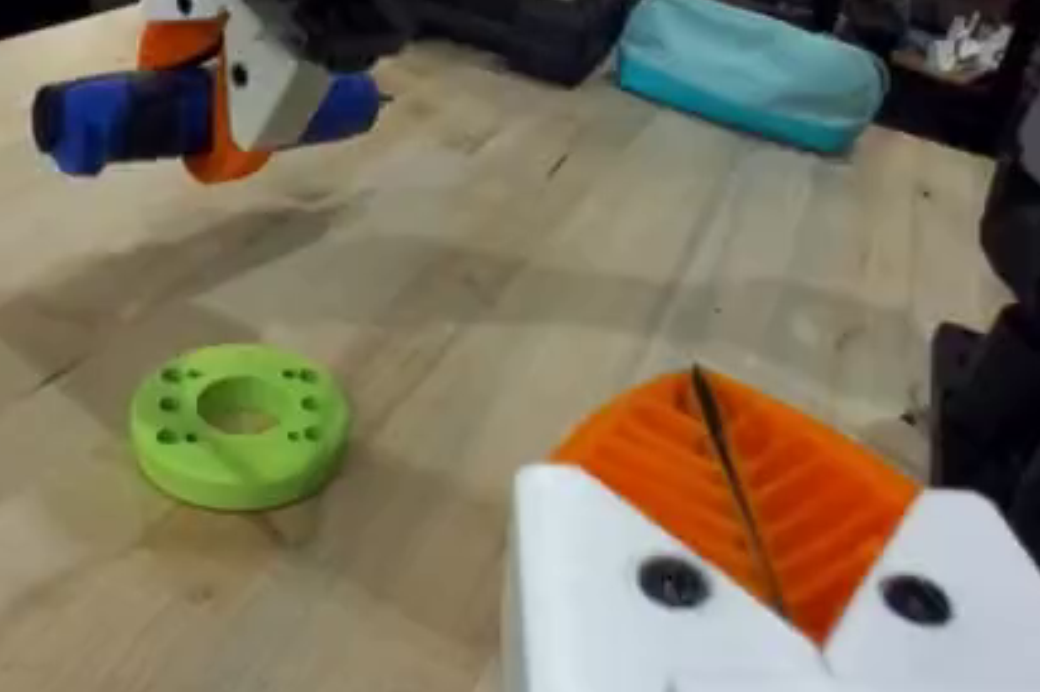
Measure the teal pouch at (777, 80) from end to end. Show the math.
Physical size ~ 23.2 cm
Edges: (623, 29), (875, 113)
Apparent size = sqrt((875 - 623)**2 + (113 - 29)**2) = 266 px
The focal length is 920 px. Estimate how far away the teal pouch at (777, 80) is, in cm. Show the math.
Depth = focal length * physical size / apparent size = 920 * 23.2 / 266 = 80.2 cm
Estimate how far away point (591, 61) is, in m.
0.872
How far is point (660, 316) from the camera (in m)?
0.538
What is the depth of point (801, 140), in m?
0.803
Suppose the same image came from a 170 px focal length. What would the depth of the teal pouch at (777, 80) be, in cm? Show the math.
Depth = focal length * physical size / apparent size = 170 * 23.2 / 266 = 14.8 cm
